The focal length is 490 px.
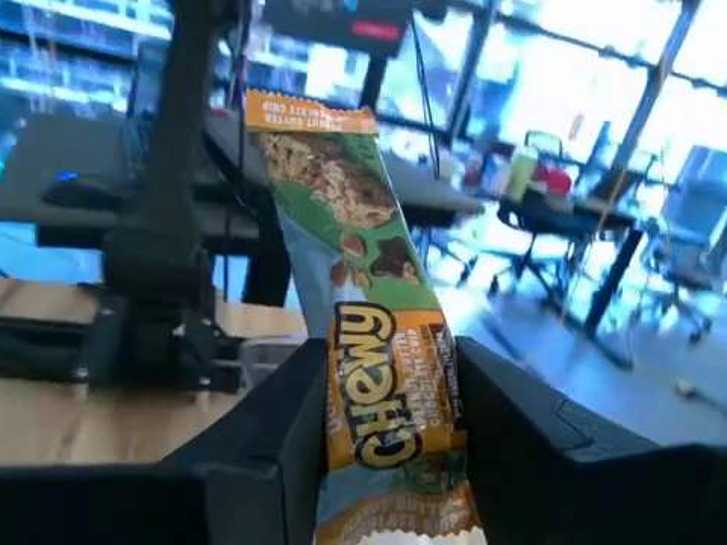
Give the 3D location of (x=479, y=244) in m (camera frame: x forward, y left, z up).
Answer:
(3.883, -0.897, 0.218)

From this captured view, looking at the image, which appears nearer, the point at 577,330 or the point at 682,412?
the point at 682,412

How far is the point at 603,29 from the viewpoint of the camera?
3.295 metres

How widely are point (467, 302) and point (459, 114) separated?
1.270m

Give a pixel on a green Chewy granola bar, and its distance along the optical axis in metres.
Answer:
(370, 348), 0.099 metres

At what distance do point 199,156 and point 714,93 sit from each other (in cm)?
422.8

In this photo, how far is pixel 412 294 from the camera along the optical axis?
10.8 centimetres

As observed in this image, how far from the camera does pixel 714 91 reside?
3.546 metres

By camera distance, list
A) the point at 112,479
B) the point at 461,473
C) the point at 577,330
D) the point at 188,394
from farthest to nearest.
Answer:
the point at 577,330 > the point at 188,394 > the point at 461,473 > the point at 112,479

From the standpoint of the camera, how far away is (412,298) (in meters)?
0.107

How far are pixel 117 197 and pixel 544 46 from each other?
10.950ft

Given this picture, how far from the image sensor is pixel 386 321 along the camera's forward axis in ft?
0.339

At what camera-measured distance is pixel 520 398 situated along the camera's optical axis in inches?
2.93

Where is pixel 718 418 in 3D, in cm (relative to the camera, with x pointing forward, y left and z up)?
(257.0, -180.7, -74.6)

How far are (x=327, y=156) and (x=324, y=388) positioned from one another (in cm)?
7.5

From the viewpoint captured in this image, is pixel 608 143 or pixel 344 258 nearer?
pixel 344 258

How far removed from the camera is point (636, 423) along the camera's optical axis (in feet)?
7.689

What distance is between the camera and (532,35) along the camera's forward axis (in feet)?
10.594
